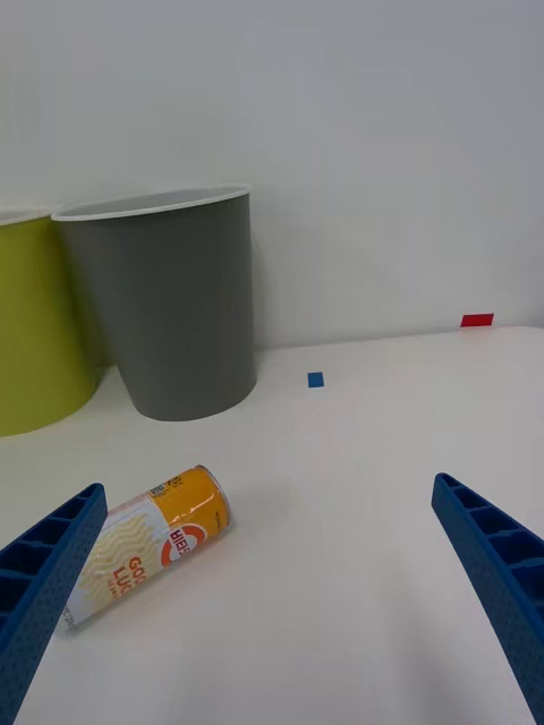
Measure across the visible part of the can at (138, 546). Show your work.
Real size ≈ 5.5 cm
Edge pixels: (113, 508), (157, 575)
Size in the image = √((157 − 113)² + (575 − 508)²) = 80 px
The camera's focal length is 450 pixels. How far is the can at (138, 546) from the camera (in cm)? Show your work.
Depth = focal length × real size ÷ size in the image = 450 × 5.5 ÷ 80 = 30.9 cm
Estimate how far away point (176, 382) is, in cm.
47.8
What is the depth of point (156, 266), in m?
0.409
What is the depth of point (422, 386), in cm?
51.6
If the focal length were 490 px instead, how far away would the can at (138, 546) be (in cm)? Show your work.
Depth = focal length × real size ÷ size in the image = 490 × 5.5 ÷ 80 = 33.7 cm
